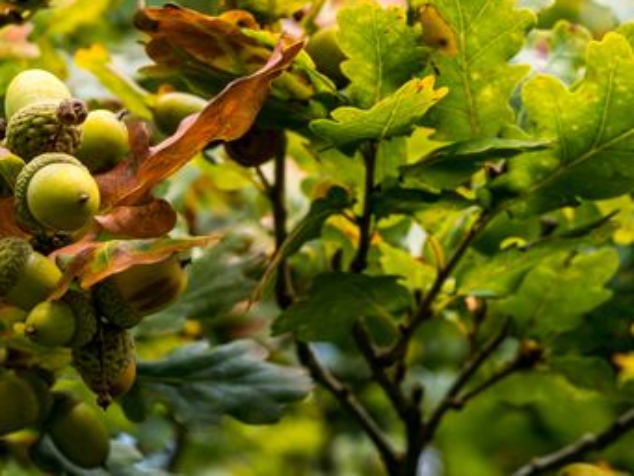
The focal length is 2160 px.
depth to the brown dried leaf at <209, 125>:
50.8 centimeters
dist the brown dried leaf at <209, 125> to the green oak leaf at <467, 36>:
8.4 centimeters
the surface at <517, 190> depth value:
57.4 centimeters
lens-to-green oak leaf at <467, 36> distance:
55.4 centimeters
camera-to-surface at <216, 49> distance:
55.9 centimeters
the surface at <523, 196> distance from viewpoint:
57.5 centimeters
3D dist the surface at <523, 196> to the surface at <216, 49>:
9.1 centimeters
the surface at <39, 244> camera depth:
52.7 centimeters
